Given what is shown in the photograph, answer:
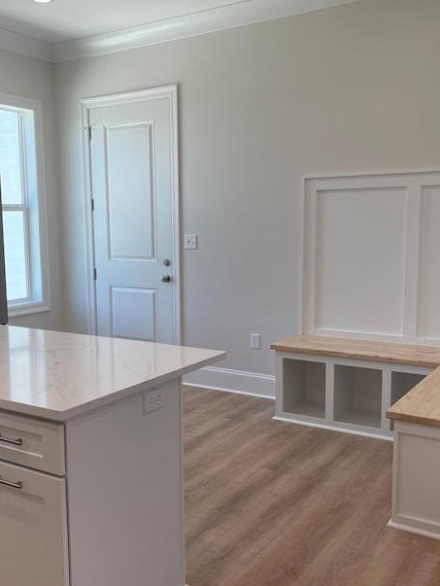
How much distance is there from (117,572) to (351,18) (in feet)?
11.9

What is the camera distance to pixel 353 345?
4.01 metres

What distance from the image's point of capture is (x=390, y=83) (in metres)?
3.97

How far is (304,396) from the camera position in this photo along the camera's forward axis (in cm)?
439

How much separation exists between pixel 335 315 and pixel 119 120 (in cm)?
240

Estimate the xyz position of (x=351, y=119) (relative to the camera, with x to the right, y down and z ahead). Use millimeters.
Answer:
(867, -1154, 4124)

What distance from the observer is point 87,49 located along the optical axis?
5097mm

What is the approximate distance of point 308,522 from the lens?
2746 mm

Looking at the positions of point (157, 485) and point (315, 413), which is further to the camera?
point (315, 413)

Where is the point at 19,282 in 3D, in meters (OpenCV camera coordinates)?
(-1.73, -0.09, 5.17)

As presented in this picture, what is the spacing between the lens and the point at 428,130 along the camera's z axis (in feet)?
12.7

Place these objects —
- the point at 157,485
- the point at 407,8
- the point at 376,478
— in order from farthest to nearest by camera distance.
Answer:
the point at 407,8 > the point at 376,478 > the point at 157,485

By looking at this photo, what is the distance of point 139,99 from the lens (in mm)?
4927

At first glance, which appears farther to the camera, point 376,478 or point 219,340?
point 219,340

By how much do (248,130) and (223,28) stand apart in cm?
77

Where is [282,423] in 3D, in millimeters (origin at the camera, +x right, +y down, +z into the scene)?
(411, 866, 4081)

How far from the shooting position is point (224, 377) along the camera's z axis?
15.8 feet

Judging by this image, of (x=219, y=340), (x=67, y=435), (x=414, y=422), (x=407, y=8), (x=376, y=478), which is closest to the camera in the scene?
(x=67, y=435)

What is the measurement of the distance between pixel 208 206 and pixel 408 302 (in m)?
1.66

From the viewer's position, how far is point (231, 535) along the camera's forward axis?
8.60ft

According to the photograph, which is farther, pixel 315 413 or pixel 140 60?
pixel 140 60

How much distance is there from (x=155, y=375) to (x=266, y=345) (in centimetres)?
275

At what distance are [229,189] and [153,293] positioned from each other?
3.56 ft
